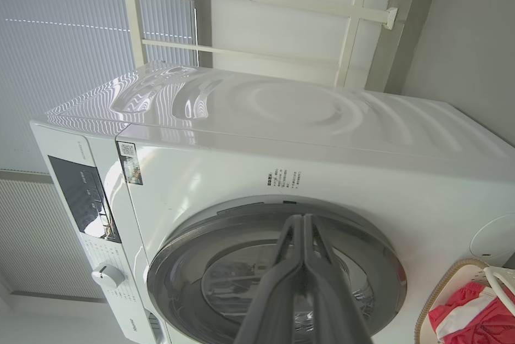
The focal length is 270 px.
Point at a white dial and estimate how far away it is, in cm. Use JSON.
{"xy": [108, 276], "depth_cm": 51.4}
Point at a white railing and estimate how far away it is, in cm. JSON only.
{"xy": [352, 11], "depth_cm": 107.3}
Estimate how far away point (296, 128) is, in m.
0.463
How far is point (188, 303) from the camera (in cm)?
52.5
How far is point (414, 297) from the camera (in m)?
0.565
